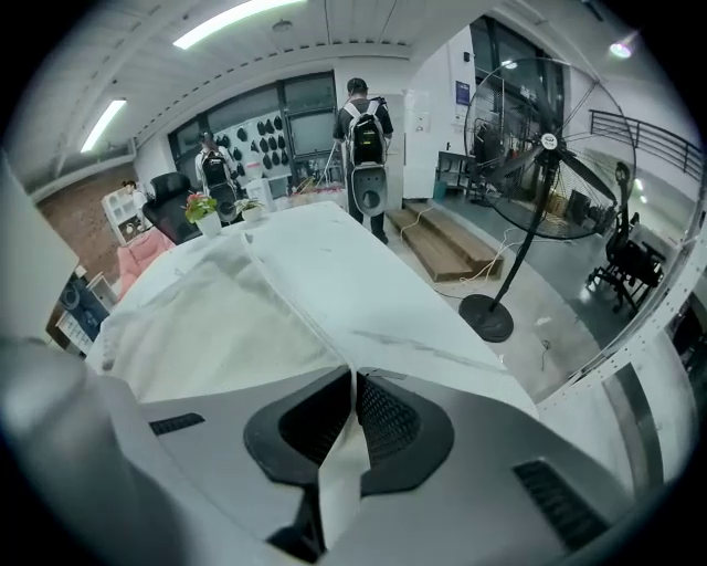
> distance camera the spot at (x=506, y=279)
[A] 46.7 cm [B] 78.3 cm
B
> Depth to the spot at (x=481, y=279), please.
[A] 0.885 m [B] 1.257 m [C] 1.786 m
B
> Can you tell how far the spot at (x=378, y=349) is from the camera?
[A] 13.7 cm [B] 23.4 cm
A
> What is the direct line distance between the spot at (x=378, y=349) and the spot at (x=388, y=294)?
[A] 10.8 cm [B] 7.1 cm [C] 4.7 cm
B
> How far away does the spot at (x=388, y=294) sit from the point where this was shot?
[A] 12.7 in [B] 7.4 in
B
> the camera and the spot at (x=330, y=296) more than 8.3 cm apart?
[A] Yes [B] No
A
